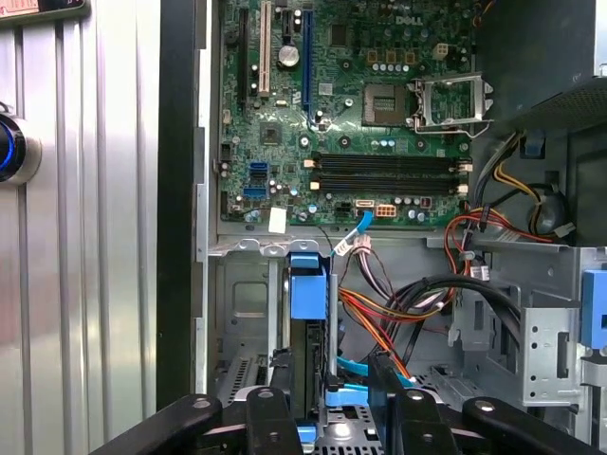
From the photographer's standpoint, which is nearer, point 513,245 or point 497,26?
point 513,245

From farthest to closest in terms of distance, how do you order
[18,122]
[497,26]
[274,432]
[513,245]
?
[18,122], [497,26], [513,245], [274,432]

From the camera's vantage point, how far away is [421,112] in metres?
0.36

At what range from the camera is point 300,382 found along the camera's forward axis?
0.23 meters

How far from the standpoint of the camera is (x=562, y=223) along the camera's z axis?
0.37m

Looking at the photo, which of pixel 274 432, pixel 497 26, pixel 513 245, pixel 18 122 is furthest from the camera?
pixel 18 122

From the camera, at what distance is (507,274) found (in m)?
0.30

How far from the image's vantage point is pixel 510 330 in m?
0.27

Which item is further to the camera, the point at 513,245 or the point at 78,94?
the point at 78,94

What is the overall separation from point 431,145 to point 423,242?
0.10 m

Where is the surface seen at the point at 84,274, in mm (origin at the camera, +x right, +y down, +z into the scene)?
(-221, 43, 376)

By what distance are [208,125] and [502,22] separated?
0.29 meters

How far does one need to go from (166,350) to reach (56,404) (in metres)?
0.27

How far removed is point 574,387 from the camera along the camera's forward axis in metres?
0.23

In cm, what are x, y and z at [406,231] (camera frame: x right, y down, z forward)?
(10.4, -0.1, 37.9)

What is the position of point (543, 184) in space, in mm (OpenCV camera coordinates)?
(246, -49, 379)

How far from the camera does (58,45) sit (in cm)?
37.2

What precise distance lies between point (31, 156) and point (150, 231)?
13.3 centimetres

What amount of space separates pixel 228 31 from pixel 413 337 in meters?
0.35

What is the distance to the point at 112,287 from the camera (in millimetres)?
377

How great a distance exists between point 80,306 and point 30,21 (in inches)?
11.30

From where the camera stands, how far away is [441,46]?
35.6 cm
